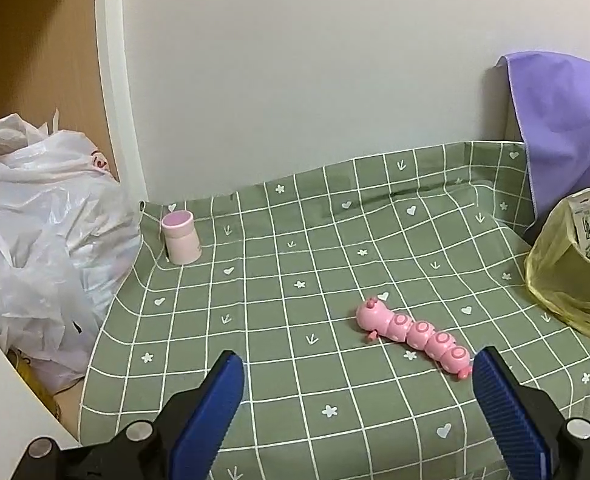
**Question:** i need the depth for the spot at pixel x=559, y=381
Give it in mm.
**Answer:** Somewhere near 304 millimeters.

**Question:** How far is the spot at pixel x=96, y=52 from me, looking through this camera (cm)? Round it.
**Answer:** About 41 centimeters from the camera.

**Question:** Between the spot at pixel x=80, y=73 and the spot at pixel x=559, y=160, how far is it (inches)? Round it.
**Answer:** Best guess: 28 inches.

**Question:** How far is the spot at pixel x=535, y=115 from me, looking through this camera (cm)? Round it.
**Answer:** It's roughly 48 centimeters from the lens.

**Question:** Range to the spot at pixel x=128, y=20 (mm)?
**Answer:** That's 439 millimeters.

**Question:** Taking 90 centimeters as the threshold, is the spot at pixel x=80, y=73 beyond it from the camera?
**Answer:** No.

